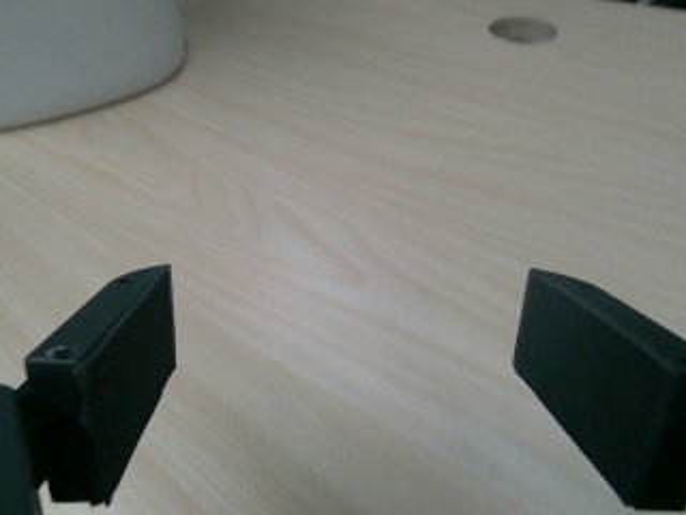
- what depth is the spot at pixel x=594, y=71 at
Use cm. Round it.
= 32
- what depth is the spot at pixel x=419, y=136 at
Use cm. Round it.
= 28
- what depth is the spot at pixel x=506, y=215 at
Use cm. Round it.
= 23
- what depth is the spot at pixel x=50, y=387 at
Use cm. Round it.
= 6
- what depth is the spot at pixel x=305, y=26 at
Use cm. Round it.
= 38
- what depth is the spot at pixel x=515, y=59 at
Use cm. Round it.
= 34
